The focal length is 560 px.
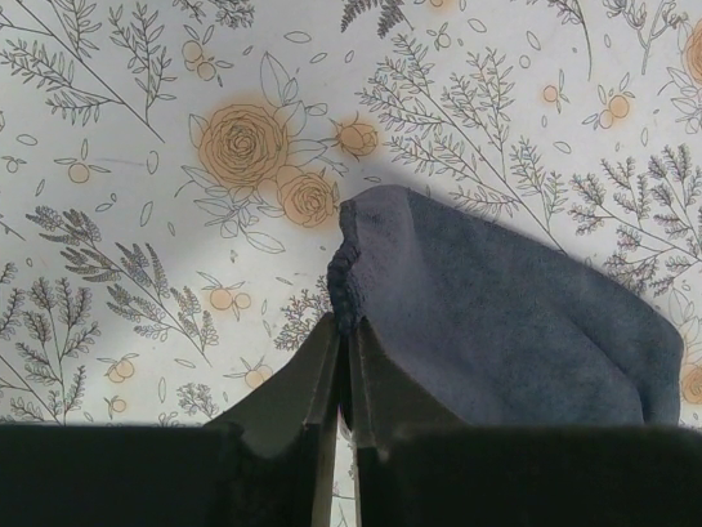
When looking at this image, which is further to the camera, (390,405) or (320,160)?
(320,160)

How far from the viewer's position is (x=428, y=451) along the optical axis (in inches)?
1.32

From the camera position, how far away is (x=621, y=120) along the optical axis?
0.30m

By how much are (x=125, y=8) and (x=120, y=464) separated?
260 millimetres

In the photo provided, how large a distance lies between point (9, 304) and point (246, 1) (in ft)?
0.59

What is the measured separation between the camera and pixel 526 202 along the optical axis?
11.84 inches

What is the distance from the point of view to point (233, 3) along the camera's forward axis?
0.25 meters

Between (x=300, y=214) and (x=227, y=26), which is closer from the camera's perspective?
(x=227, y=26)

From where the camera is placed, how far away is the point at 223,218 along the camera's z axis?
272 millimetres

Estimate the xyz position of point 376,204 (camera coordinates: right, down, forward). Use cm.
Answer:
(1.2, -2.9, 26.8)

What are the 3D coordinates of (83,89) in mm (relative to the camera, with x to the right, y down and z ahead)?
(-121, -78, 247)

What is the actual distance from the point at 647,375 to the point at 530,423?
7.7cm

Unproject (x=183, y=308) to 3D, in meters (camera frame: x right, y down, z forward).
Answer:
(-0.084, 0.023, 0.279)

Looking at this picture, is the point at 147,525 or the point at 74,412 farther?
the point at 74,412

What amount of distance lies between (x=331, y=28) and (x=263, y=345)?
0.16 metres

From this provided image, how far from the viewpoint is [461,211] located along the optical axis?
0.967 feet

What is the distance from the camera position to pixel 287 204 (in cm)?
27.7

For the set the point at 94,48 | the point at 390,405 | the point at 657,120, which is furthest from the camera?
the point at 657,120

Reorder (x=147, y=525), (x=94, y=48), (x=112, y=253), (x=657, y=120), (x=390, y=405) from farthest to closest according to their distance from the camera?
(x=657, y=120), (x=112, y=253), (x=94, y=48), (x=390, y=405), (x=147, y=525)

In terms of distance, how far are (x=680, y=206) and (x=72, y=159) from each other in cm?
32.8

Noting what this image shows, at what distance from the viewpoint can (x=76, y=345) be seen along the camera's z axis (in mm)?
273

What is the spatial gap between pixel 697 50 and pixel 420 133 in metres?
0.17

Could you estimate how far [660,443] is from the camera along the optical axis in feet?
0.11
